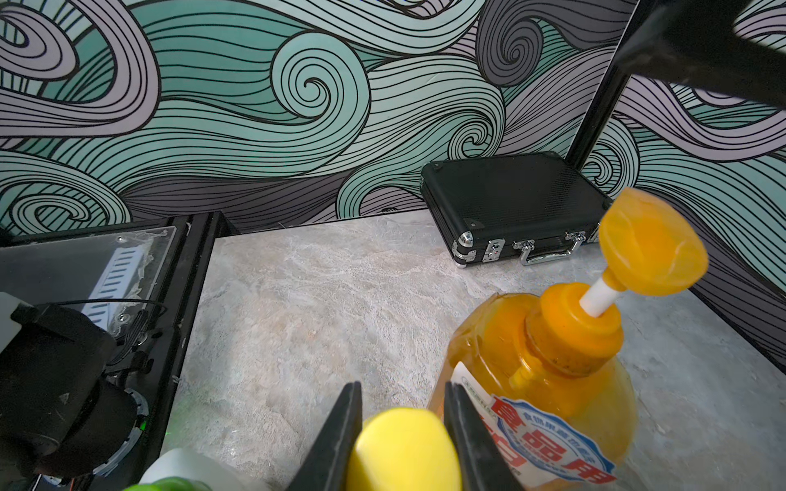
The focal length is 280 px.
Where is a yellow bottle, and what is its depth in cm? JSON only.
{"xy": [533, 350], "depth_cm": 12.4}
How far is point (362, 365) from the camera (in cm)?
31.9
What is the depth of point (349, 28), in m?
0.37
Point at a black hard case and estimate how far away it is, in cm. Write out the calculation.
Location: (517, 198)
Opposite edges: (432, 215), (607, 196)
Size in pixels = sqrt((607 - 432)^2 + (215 - 196)^2) = 176 px
Real size ≈ 30.3 cm
Distance from the camera = focal length * real size / size in pixels = 280 * 30.3 / 176 = 48.2 cm
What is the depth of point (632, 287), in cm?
8.9
